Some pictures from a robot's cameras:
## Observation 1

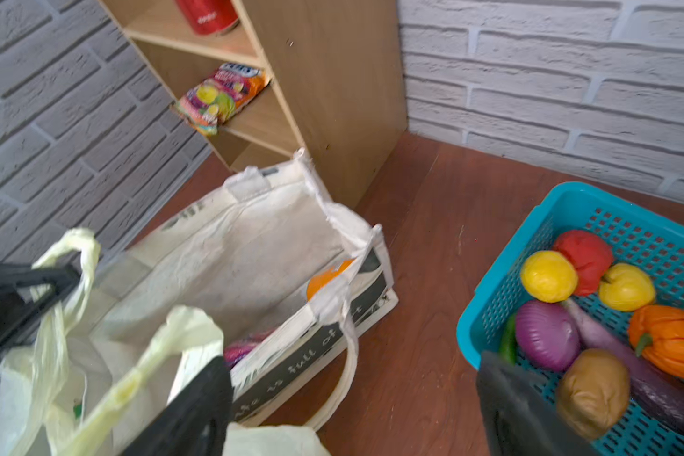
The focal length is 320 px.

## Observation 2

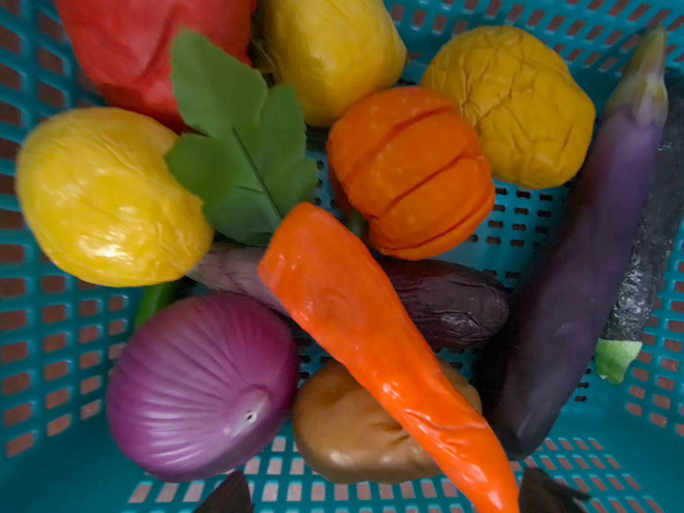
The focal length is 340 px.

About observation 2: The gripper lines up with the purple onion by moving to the left.
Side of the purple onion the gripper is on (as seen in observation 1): left
